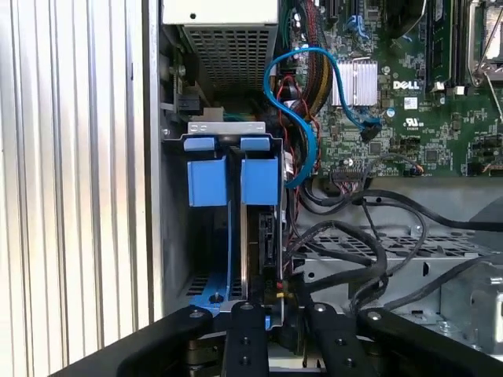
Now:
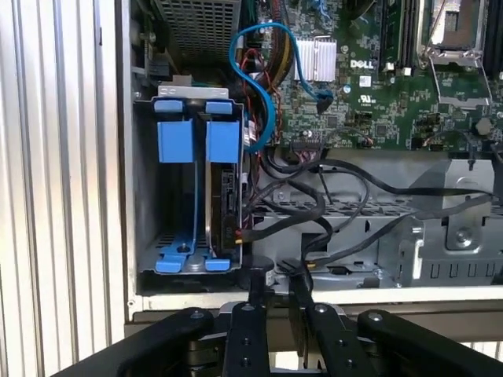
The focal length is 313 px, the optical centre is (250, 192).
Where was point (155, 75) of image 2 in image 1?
[184, 109]
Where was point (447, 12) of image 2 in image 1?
[501, 24]
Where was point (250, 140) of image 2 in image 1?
[287, 173]
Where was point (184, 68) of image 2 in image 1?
[215, 100]
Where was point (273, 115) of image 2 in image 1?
[314, 146]
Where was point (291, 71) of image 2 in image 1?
[329, 96]
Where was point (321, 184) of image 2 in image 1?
[364, 216]
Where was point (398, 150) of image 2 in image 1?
[453, 177]
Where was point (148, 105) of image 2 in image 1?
[177, 144]
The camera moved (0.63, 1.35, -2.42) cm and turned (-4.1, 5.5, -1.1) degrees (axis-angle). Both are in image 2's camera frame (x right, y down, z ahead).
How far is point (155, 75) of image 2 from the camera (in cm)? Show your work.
Same point in image 1: (184, 109)
Lens distortion: small
With the camera's turn undone = (184, 109) rotated by (4.1, -5.5, 1.1) degrees = (152, 80)
Parallax in y = 80 − 75 = 5 px, too small to triangulate
Estimated depth ≈ 20.9 cm
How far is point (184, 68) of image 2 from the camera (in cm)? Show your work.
Same point in image 1: (215, 100)
Lens distortion: small
With the camera's turn undone = (215, 100) rotated by (4.1, -5.5, 1.1) degrees = (185, 72)
Parallax in y = 72 − 68 = 4 px, too small to triangulate
Estimated depth ≈ 31.4 cm
